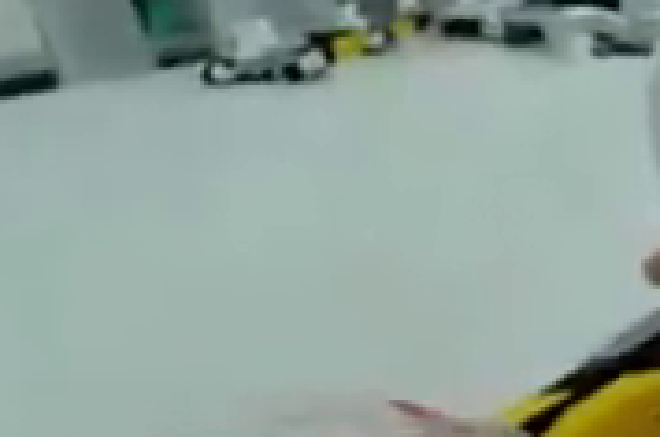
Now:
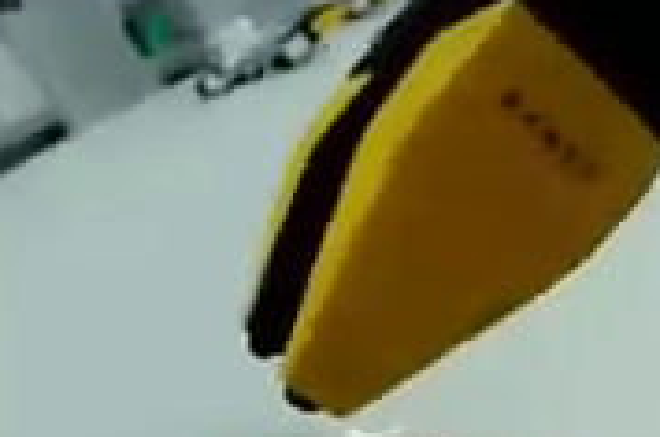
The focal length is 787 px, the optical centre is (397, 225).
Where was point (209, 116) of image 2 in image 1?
[216, 105]
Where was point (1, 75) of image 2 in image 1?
[2, 10]
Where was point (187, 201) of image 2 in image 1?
[192, 178]
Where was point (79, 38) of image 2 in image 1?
out of view
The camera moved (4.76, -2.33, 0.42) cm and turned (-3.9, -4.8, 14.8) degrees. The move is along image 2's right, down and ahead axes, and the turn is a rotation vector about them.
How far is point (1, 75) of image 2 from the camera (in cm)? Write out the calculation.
Match in image 1: (2, 10)
Lens distortion: too large to triangulate
Depth by eye: about 199.4 cm
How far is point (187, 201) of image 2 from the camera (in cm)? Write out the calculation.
Match in image 1: (192, 178)
Lens distortion: small
With the camera's turn undone = (192, 178) rotated by (3.9, 4.8, -14.8) degrees = (248, 171)
Parallax in x = 248 - 187 = 61 px
Pixels from centre = 248 - 397 = -149 px
Depth = (focal length * move right - pixels from centre * move ahead) / parallax = (787 * 4.76 - (-149) * 0.42) / 61 = (3746.12 - (-62.58)) / 61 = 3808.7 / 61 = 62.4 cm
